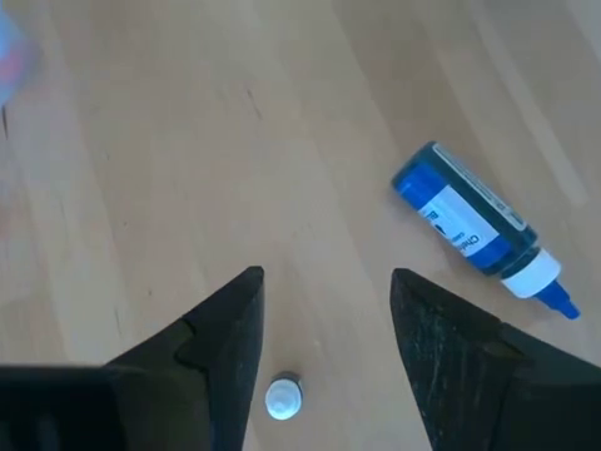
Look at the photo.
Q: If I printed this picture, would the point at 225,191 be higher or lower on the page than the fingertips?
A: Higher.
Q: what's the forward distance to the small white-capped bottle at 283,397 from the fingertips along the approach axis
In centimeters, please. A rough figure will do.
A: 6 cm.
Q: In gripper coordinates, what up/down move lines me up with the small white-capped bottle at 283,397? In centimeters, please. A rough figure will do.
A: Down: 9 cm.
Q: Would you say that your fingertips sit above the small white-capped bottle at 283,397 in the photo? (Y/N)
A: Y.
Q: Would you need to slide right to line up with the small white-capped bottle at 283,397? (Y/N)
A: N.
